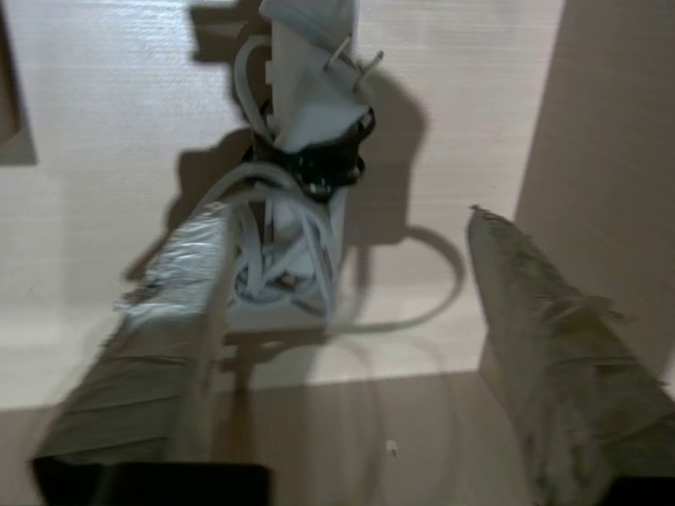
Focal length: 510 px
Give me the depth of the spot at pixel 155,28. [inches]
approximately 8.4 inches
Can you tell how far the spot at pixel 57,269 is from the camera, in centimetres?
approximately 25.2 centimetres
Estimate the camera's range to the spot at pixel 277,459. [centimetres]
approximately 27.6 centimetres
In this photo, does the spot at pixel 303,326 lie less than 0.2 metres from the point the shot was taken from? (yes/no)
no
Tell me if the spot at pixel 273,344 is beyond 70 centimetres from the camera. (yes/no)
no
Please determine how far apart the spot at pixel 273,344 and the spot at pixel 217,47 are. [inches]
approximately 6.5 inches
